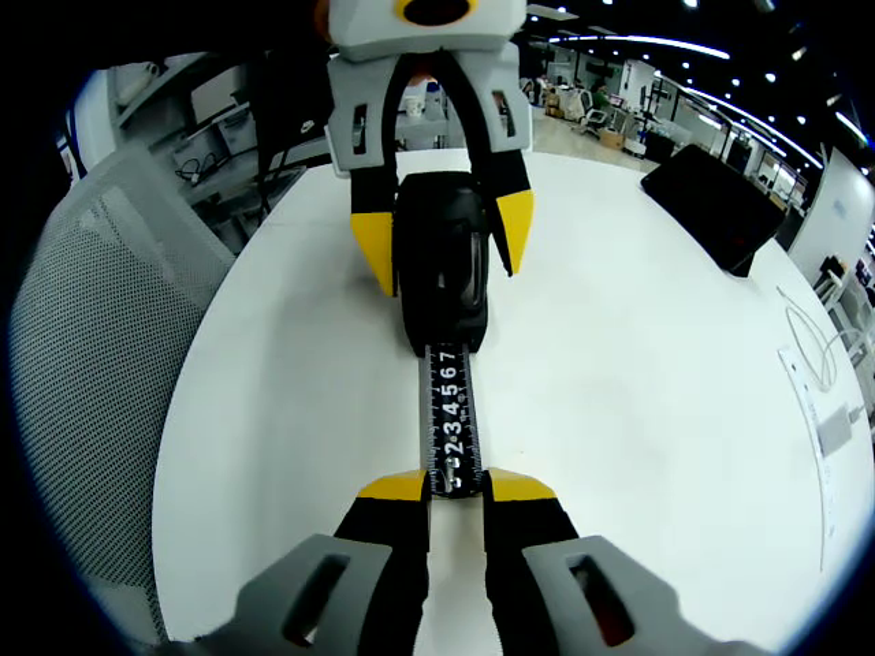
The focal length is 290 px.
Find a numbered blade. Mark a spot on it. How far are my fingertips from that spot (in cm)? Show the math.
Where the fingertips would meet: at (457, 467), depth ~ 12.5 cm
Numbered blade: at (454, 444), depth ~ 12.5 cm
Ahead = object depth - fingertip depth = 12.5 - 12.5 = 0.0 cm
Right of the fingertips ~ -0.1 cm
Down from the fingertips ~ -1.2 cm
Distance = sqrt(ahead**2 + right**2 + down**2) = sqrt(0.0**2 + (-0.1)**2 + (-1.2)**2) = 1.2 cm
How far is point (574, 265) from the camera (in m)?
0.218
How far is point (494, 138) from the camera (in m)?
0.116
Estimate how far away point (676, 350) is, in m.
0.166
